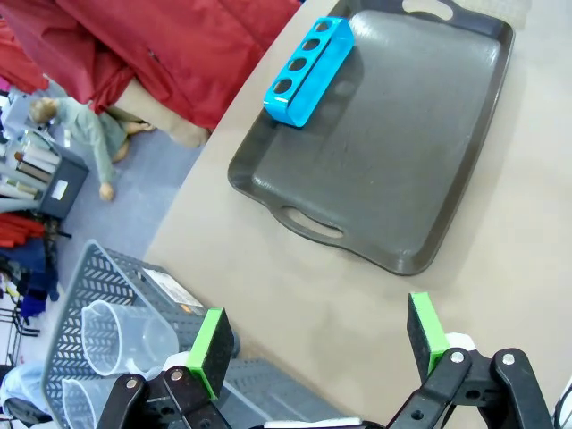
how far away is the dark tray located at (394, 180) from the camera in this shot
(in cm) Just the number.
36.2
how far away is the surface at (247, 248) from the camera in this shot
(in cm) Just the number.
42.5
how far away is the surface at (460, 410) from the camera in this shot
(in cm) Just the number.
26.6
how far away is the surface at (525, 109) from the camera in this shot
(in cm) Just the number.
31.4
how far away is the surface at (60, 215) from the camera in this shot
(in cm) Just the number.
229.0
how far away is the surface at (434, 292) from the camera in this shot
(in cm) Just the number.
31.6
Of the surface at (36, 89) and the surface at (519, 377), which one is farther from the camera?
surface at (36, 89)
Let me check the distance from the dark tray located at (394, 180) to the surface at (434, 292). (in cm) Just the number.
13.6
